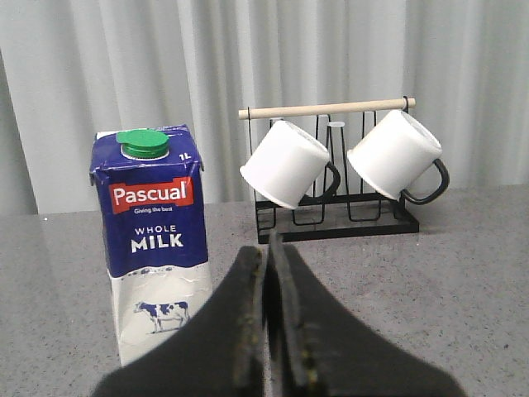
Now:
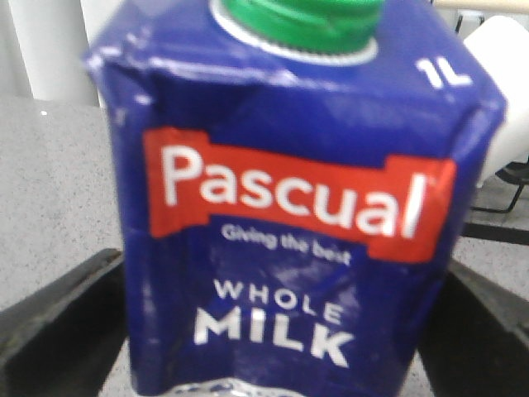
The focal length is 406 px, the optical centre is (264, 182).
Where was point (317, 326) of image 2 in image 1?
[170, 235]
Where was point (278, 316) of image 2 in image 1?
[157, 236]
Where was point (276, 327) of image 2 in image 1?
[158, 240]
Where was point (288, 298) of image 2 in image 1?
[159, 228]
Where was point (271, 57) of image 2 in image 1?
[138, 161]
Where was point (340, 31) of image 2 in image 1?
[155, 152]
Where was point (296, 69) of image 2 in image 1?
[145, 162]
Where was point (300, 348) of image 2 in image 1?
[167, 245]
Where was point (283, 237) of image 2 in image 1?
[152, 208]
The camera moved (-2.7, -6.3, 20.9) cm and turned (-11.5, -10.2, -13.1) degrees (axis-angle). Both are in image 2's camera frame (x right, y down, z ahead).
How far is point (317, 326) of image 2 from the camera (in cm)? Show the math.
In image 1: (170, 235)
Lens distortion: small
Corrected for the turn = (170, 235) rotated by (11.5, 10.2, 13.1) degrees = (244, 139)
Parallax in y = 139 − 326 = -187 px
Pixels from centre = 139 − 182 = -43 px
Depth = (focal length × move down − pixels from centre × move ahead) ÷ parallax = (406 × (-6.3) − (-43) × 20.9) ÷ (-187) = (-2557.8 − (-898.7)) ÷ (-187) = -1659.1 ÷ (-187) = 8.9 cm
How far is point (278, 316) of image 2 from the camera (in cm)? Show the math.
In image 1: (157, 236)
Lens distortion: small
Corrected for the turn = (157, 236) rotated by (11.5, 10.2, 13.1) degrees = (231, 138)
Parallax in y = 138 − 316 = -178 px
Pixels from centre = 138 − 182 = -44 px
Depth = (focal length × move down − pixels from centre × move ahead) ÷ parallax = (406 × (-6.3) − (-44) × 20.9) ÷ (-178) = (-2557.8 − (-919.6)) ÷ (-178) = -1638.2 ÷ (-178) = 9.2 cm
